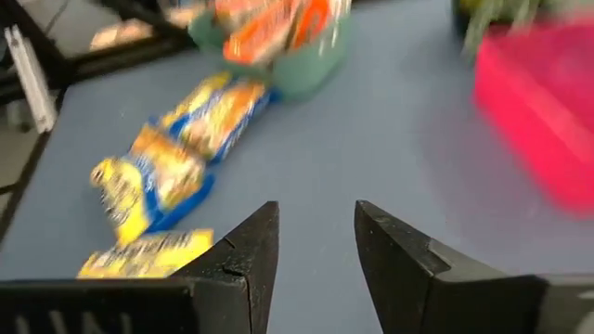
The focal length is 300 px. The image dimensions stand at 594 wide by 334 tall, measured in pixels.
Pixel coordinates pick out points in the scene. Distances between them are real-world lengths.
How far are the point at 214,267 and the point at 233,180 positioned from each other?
27.8 centimetres

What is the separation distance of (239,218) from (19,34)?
17.50 inches

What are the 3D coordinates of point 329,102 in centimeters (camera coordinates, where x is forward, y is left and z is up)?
(38.6, -4.3, 8.1)

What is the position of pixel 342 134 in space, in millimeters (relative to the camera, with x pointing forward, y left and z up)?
(349, -55, 36)

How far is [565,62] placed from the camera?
330 millimetres

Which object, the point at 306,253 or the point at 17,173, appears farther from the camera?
the point at 17,173

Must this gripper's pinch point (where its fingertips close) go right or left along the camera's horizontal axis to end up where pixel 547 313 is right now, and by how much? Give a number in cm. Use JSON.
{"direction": "right", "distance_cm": 2.0}

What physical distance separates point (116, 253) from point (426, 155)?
313 mm

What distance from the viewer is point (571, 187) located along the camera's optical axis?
0.239m

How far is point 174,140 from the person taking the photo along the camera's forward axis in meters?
0.348

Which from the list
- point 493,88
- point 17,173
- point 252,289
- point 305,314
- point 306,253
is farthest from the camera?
point 17,173

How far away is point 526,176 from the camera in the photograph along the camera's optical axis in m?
0.280

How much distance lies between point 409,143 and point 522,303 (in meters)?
0.305

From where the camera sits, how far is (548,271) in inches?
9.05

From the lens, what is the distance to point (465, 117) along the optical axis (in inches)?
13.16

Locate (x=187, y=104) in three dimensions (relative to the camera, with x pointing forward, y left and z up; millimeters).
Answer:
(378, 133, 77)

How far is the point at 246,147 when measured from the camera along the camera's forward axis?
0.363 meters

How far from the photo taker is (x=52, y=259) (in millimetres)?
313

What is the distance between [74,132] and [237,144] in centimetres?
26.3

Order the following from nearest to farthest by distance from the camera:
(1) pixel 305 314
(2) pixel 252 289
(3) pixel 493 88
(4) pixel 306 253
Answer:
1. (2) pixel 252 289
2. (1) pixel 305 314
3. (4) pixel 306 253
4. (3) pixel 493 88

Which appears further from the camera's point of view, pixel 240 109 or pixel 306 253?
pixel 240 109

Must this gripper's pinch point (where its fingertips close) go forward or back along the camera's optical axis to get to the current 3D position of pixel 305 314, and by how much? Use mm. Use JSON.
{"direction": "forward", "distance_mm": 132}

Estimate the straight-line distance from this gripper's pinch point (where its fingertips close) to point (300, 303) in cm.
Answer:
16.6

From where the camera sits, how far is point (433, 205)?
10.96 inches

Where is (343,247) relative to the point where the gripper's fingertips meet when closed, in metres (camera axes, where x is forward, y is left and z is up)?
(0.160, -0.033, -0.053)

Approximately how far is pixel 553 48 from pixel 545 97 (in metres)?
0.052
